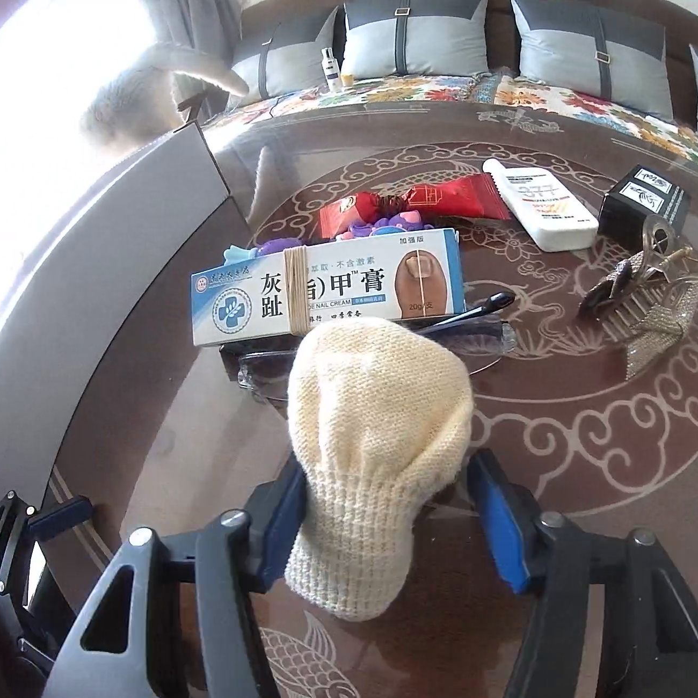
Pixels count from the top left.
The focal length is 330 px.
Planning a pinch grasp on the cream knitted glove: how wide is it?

approx. 1.8 inches

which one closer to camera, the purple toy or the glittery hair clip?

the glittery hair clip

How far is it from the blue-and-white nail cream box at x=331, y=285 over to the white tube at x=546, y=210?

approx. 5.8 inches

